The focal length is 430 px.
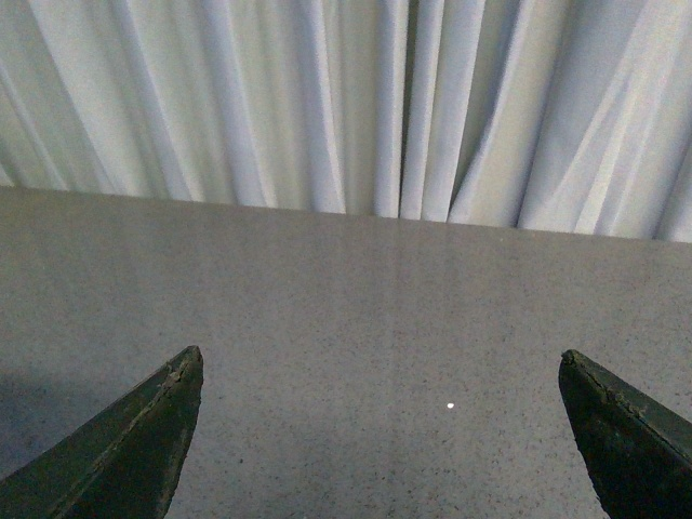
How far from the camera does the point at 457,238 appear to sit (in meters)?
0.63

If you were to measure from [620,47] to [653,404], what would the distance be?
51.5 centimetres

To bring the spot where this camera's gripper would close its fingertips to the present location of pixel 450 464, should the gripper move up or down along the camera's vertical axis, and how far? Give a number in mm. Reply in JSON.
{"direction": "down", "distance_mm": 133}

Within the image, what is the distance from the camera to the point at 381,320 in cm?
48.1

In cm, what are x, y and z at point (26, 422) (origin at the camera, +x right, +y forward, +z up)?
(-28.3, 37.8, -14.0)

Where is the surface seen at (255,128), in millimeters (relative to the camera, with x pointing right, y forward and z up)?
(-139, 658, 209)

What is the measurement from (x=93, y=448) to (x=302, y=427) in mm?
318

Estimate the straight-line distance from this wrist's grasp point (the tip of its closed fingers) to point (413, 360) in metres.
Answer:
0.34

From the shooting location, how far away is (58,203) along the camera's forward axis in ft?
2.54

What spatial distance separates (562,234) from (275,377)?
18.43 inches

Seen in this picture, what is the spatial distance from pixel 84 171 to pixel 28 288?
1.101 ft

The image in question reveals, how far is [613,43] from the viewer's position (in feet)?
1.50

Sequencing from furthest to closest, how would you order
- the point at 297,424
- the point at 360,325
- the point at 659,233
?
the point at 659,233
the point at 360,325
the point at 297,424

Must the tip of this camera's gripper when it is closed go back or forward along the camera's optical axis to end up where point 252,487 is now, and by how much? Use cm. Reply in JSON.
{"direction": "forward", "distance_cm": 22.2}

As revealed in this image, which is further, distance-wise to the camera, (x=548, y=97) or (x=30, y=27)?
(x=30, y=27)

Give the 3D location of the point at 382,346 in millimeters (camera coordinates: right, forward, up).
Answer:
(37, 446, -85)

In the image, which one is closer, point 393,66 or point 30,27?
point 393,66

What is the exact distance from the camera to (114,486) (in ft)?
0.22

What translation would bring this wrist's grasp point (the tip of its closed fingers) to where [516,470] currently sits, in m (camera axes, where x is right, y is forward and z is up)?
(0.122, 0.226, -0.135)

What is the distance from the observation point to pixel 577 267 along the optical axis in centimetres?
55.7

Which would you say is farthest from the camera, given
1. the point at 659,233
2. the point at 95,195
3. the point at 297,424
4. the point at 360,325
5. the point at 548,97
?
the point at 95,195

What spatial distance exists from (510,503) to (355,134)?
504 millimetres

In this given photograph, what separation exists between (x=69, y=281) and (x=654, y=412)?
0.64 m

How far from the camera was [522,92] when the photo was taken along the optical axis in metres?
0.53

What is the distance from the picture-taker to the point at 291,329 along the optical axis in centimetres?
47.3

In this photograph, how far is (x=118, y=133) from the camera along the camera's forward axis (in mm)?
744
